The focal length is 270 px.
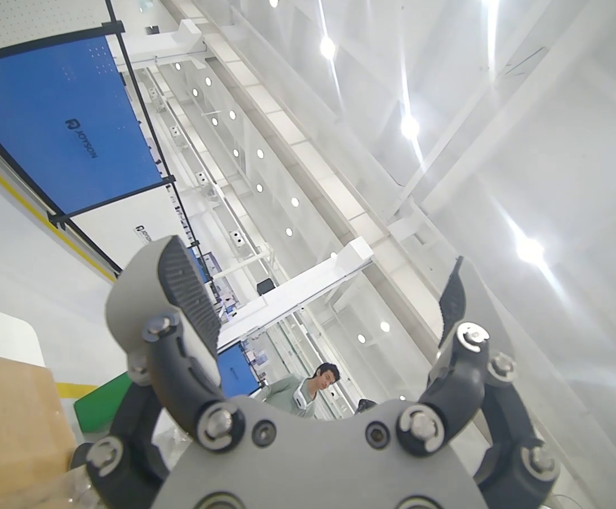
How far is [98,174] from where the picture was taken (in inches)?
89.74

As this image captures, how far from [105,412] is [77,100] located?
200.2 cm

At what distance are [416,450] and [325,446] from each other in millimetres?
19

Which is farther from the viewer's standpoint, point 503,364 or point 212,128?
point 212,128

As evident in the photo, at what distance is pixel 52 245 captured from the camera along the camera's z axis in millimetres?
2246

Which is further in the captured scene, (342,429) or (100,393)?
(100,393)

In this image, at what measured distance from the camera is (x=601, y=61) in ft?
6.21

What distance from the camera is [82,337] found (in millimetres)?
2084

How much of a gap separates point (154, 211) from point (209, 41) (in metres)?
5.68

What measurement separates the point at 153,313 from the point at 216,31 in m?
8.53

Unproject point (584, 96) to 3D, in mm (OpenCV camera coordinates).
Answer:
(2551, -1453, 2111)

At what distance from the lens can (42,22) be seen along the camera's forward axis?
52.68 inches

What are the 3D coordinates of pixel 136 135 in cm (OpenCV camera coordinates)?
(-140.2, -96.5, 216.0)

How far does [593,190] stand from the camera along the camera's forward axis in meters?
2.37

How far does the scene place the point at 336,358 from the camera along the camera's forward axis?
6744 millimetres

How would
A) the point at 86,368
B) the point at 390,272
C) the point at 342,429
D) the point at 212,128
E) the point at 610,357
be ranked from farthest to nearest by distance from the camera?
the point at 212,128 → the point at 390,272 → the point at 610,357 → the point at 86,368 → the point at 342,429

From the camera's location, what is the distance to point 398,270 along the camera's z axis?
4659 millimetres

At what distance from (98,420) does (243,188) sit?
673.1cm

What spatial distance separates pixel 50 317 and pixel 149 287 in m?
2.43

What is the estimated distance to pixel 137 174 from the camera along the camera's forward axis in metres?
2.46

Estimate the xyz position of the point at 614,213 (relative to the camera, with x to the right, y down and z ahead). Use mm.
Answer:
(3014, -398, 2300)

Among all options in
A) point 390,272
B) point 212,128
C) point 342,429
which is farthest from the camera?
point 212,128

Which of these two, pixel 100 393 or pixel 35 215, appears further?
pixel 35 215
